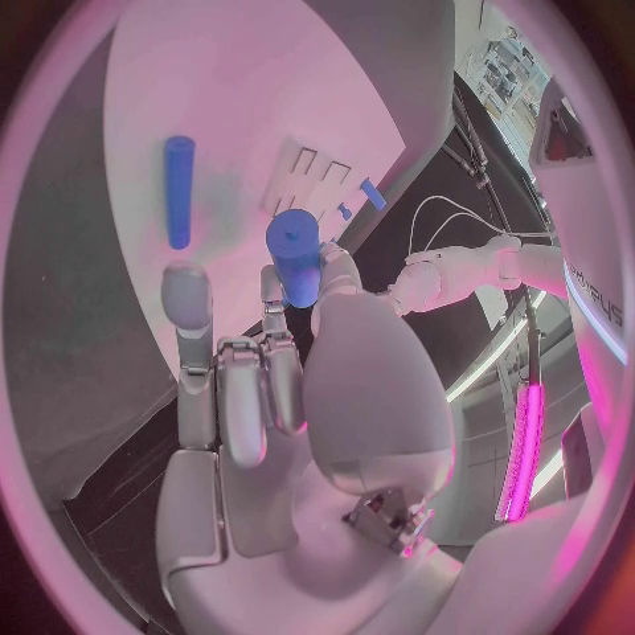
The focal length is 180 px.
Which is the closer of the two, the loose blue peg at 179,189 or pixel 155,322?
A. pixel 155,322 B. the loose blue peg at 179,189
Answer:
B
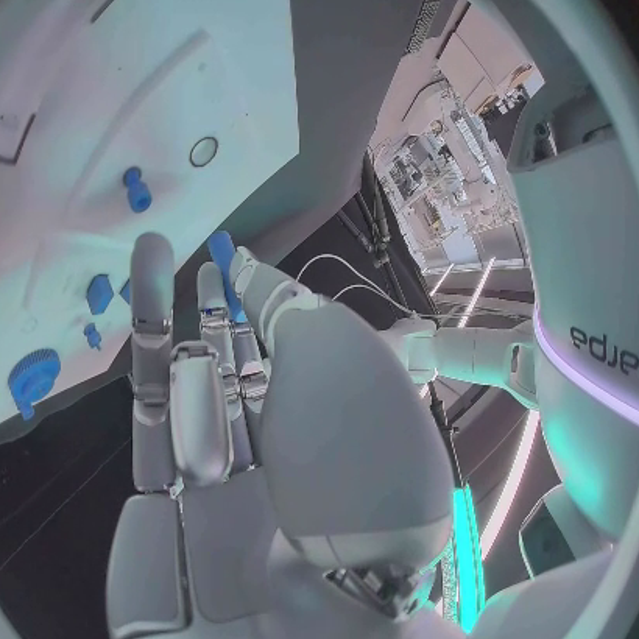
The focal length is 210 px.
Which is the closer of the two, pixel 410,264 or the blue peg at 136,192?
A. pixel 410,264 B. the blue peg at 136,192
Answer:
B
